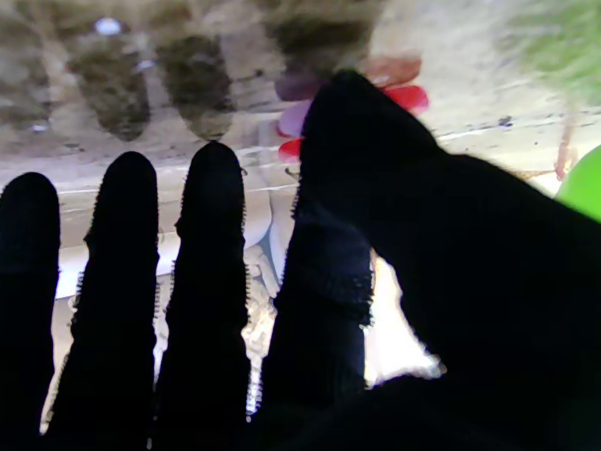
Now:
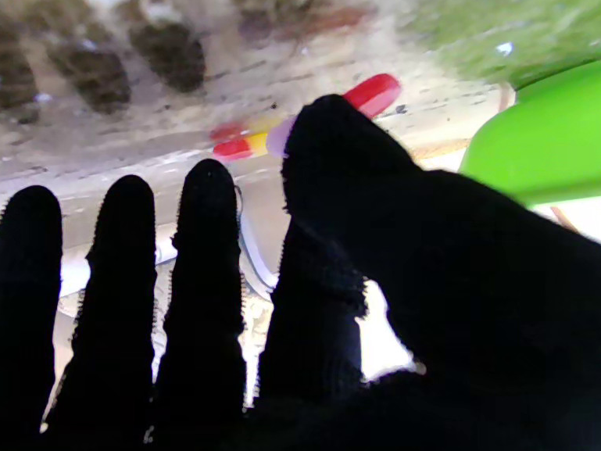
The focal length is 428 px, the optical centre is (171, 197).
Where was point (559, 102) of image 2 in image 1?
out of view
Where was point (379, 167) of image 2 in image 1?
on the gripper
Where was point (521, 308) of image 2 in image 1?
on the gripper
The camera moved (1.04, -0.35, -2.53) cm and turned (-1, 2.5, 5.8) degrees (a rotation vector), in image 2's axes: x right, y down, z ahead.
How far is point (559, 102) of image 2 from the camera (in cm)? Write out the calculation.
Match in image 1: out of view, so can't triangulate
Depth by eye ≈ 16.2 cm
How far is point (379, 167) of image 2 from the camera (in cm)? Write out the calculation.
Match in image 1: it moves with the camera, so can't triangulate
Depth by eye ≈ 6.6 cm
